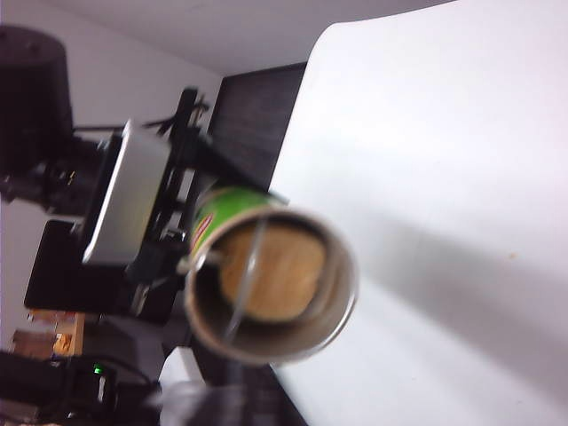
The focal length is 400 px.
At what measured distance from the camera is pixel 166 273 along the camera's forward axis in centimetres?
27.9

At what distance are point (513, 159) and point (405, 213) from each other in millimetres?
104

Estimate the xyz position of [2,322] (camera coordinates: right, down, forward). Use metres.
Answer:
(-1.833, 0.709, 2.579)

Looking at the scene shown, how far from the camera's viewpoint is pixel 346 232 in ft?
1.440

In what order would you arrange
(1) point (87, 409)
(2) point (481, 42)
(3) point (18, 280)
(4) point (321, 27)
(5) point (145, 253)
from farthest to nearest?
1. (3) point (18, 280)
2. (4) point (321, 27)
3. (1) point (87, 409)
4. (2) point (481, 42)
5. (5) point (145, 253)

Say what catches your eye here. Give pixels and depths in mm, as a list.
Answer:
- chips (271,271): 176 mm

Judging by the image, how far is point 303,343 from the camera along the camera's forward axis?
0.574ft

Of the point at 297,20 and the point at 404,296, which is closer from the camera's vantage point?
the point at 404,296

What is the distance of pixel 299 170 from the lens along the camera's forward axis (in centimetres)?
57.0

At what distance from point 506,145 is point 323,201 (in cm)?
23.4

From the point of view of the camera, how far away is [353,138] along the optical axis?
472mm

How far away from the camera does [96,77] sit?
2533 mm

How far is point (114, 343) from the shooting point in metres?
2.384

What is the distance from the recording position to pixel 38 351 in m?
2.066

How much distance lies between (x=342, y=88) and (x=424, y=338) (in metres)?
0.332

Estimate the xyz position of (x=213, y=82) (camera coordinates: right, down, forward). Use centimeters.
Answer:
(-53.5, -91.1, 286.1)

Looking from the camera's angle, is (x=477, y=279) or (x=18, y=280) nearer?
(x=477, y=279)

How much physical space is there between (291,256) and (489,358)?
0.180 m
